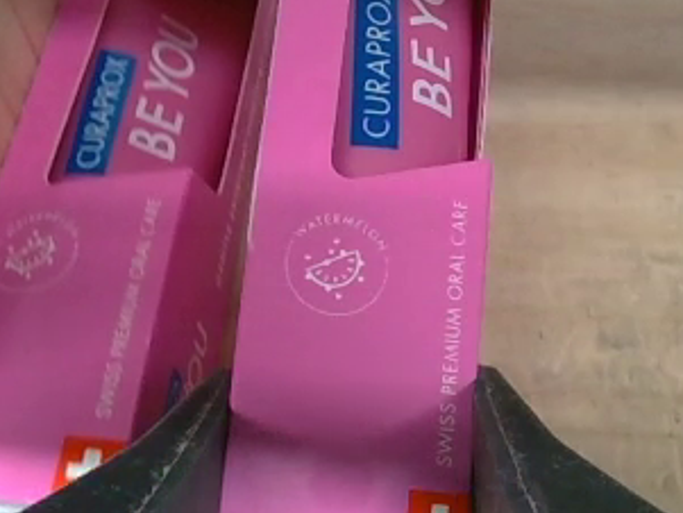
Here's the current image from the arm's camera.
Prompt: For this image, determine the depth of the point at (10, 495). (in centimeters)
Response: I'd say 13.2cm.

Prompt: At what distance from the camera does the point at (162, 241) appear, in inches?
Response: 6.1in or so.

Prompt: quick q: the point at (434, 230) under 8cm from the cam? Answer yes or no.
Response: No

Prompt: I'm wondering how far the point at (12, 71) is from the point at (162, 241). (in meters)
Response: 0.046m or so.

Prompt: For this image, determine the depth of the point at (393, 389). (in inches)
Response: Close to 5.0in.

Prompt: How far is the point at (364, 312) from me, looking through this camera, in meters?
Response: Roughly 0.129m.

